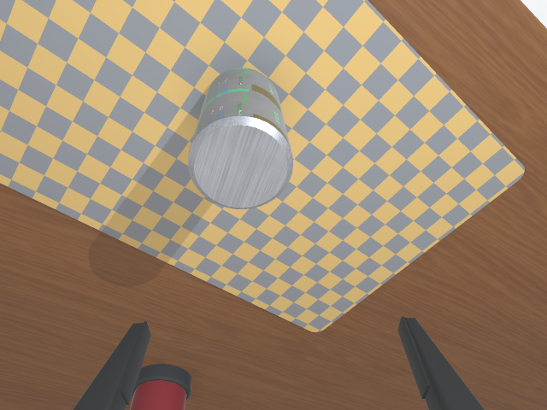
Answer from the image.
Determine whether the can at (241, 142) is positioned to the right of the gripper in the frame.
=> Nope.
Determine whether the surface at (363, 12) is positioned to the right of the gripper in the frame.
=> Yep.
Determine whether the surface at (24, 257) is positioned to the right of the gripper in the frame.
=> Nope.
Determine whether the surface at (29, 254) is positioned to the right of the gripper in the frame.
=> Nope.
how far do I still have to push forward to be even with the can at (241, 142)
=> Roughly 115 millimetres.
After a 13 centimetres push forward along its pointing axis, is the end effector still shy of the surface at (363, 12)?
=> Yep.
